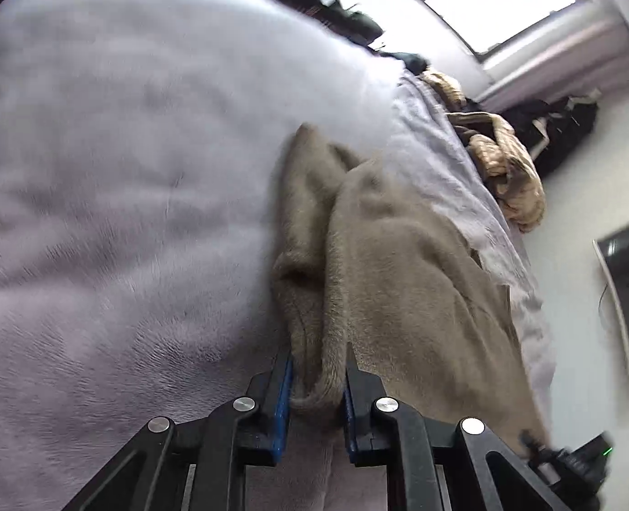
Am I right that the lilac bed cover @ (109, 195) is closer to the camera than the brown fuzzy garment @ (404, 277), or not? Write 1 for yes and 0 for no.
=> 1
i need the depth for point (325, 190)
Use cm.
=> Depth: 20.3 centimeters.
Quick one: point (130, 430) nearer the lens than point (364, 309)? Write 1 for yes and 0 for no.
=> 1
What is the Euclidean distance between the brown fuzzy garment @ (404, 277) and point (146, 333)? Use cm.
=> I get 17.8 centimeters.
Depth to point (377, 453), please. Use cm.
=> I'd estimate 6.1 centimeters.
Estimate how far from the lens point (185, 419) is. Use cm.
=> Approximately 9.5 centimeters.
